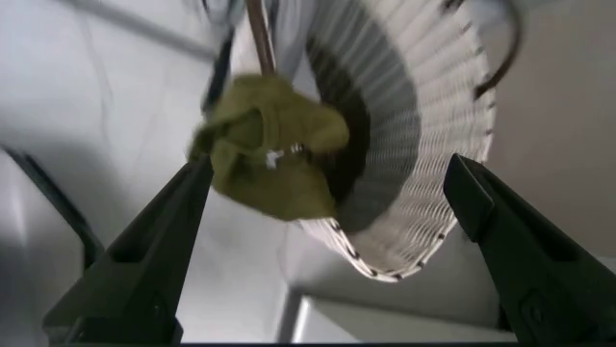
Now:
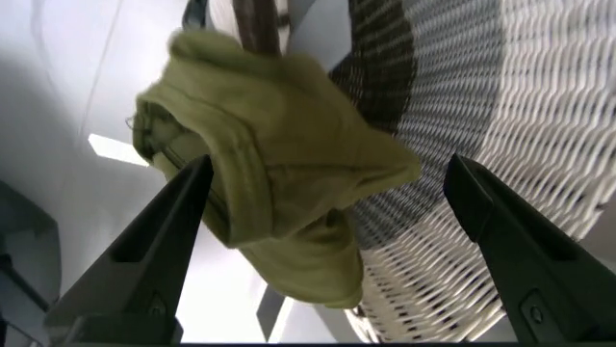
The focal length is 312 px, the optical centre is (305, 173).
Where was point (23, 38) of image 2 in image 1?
[96, 133]
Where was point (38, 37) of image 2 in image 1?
[105, 131]
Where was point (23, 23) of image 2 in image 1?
[97, 124]
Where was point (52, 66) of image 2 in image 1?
[113, 150]
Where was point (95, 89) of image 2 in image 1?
[141, 163]
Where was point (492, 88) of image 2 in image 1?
[416, 117]
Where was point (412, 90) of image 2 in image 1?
[370, 133]
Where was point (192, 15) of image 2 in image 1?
[209, 106]
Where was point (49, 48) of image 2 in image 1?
[112, 138]
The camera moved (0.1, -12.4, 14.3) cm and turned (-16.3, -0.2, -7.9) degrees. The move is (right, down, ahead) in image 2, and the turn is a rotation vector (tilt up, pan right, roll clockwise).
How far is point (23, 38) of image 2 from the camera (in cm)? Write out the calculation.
Match in image 1: (96, 133)
Lens distortion: small
With the camera's turn undone = (96, 133) rotated by (16.3, 0.2, 7.9) degrees = (92, 5)
Disparity in x = 92 - 23 = 69 px
Pixels from centre = 92 - 305 = -213 px
Depth = (focal length × move right - pixels from centre × move ahead) / disparity = (312 × 0.1 - (-213) × 14.3) / 69 = (31.2 - (-3045.9)) / 69 = 3077.1 / 69 = 44.6 cm
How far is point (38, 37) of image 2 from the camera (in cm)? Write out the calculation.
Match in image 1: (105, 131)
Lens distortion: small
With the camera's turn undone = (105, 131) rotated by (16.3, 0.2, 7.9) degrees = (102, 4)
Disparity in x = 102 - 38 = 64 px
Pixels from centre = 102 - 305 = -203 px
Depth = (focal length × move right - pixels from centre × move ahead) / disparity = (312 × 0.1 - (-203) × 14.3) / 64 = (31.2 - (-2902.9)) / 64 = 2934.1 / 64 = 45.8 cm
